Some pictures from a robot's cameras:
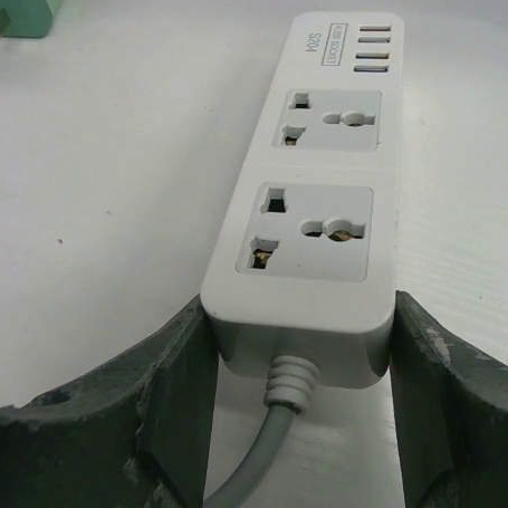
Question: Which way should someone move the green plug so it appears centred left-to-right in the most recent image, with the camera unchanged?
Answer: right

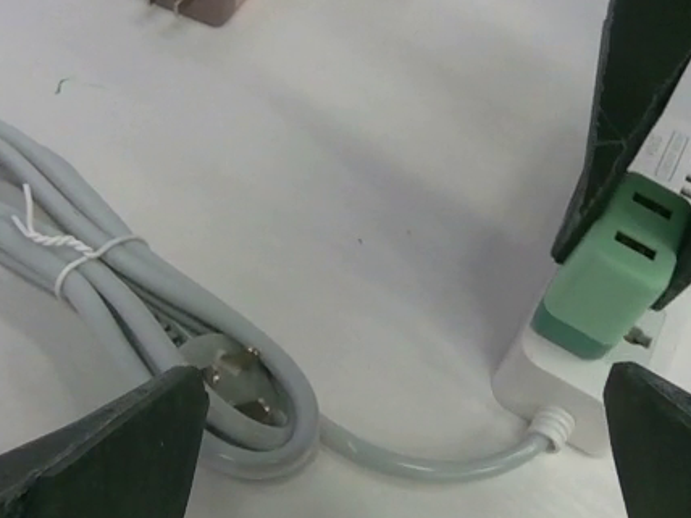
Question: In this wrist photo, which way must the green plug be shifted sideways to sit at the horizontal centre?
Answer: left

